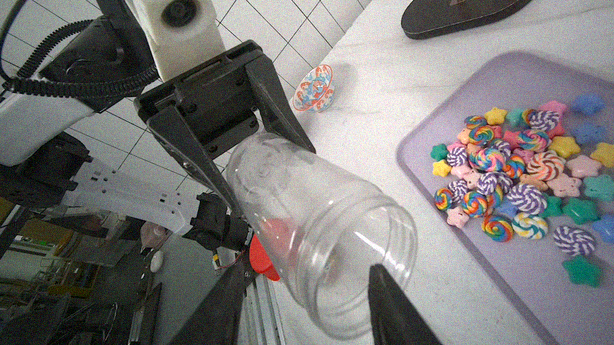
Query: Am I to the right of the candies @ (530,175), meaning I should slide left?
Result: No.
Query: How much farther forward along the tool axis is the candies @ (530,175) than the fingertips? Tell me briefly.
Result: 161 millimeters in the pointing direction.
